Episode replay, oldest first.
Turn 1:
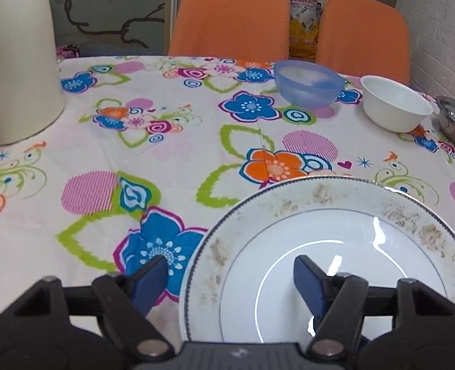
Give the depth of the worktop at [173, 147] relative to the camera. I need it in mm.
Roughly 295 mm.
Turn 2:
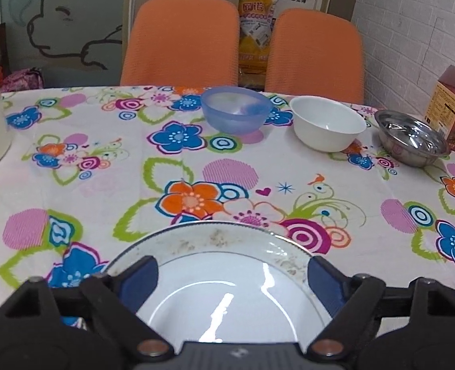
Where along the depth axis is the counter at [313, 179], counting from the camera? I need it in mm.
That's 349 mm.
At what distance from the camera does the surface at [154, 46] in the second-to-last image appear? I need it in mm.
1369 mm.
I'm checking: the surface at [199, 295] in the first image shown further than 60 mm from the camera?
yes
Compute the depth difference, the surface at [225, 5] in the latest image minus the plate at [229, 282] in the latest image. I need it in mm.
By about 597 mm.
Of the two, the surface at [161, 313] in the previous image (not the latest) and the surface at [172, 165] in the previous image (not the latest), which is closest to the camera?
The surface at [161, 313] in the previous image (not the latest) is nearer.
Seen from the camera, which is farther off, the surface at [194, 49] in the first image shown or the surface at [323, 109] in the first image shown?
The surface at [194, 49] in the first image shown is further away.
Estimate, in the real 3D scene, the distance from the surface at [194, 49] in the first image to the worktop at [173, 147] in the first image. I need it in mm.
Close to 674 mm.
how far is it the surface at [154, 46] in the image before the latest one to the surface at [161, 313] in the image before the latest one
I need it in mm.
Just about 1471 mm.
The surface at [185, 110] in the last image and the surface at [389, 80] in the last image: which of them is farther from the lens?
It would be the surface at [389, 80] in the last image.
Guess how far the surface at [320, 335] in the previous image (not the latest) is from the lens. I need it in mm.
Roughly 63 mm.
